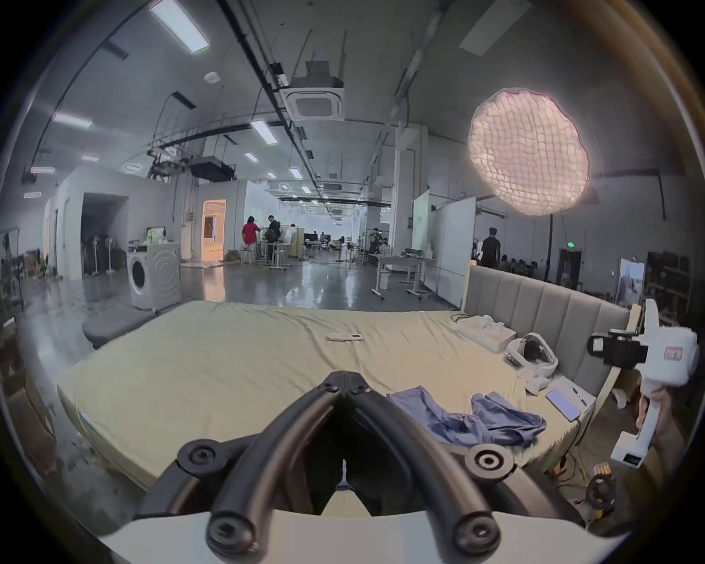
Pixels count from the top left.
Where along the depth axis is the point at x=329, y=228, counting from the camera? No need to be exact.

Estimated at 295in.

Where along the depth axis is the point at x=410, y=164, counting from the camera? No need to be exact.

Estimated at 231in.

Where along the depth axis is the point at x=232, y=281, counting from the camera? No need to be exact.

Estimated at 157in.

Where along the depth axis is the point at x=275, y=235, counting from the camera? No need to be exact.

Estimated at 254in.

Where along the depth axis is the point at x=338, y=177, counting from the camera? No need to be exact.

Estimated at 292in.

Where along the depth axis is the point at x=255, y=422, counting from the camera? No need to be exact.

Estimated at 16in.

